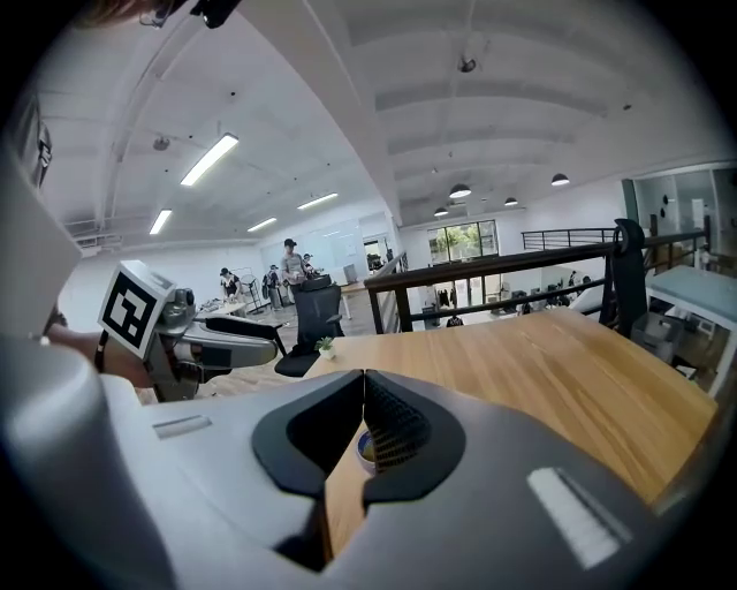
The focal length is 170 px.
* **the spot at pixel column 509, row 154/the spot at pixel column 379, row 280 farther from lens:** The spot at pixel column 509, row 154
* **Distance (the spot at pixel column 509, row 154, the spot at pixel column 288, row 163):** 20.0 ft
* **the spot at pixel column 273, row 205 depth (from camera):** 16.7 ft
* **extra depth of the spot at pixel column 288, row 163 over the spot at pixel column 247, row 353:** 10.4 ft
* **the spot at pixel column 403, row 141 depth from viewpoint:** 10.6 ft
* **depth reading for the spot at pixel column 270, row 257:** 19.9 ft
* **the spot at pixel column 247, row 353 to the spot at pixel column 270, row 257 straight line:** 23.1 ft
